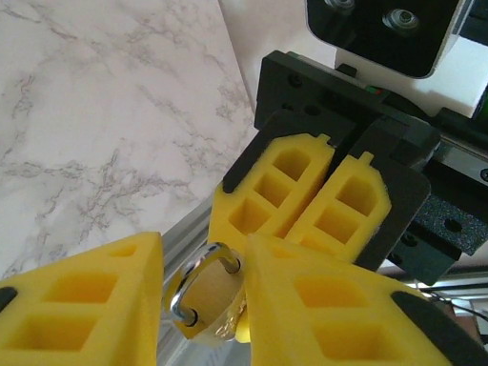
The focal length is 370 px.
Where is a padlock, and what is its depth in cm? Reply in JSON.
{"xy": [205, 301], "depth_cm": 10.3}
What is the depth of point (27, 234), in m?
0.249
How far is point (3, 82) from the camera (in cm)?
26.4
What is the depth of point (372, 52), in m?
0.121
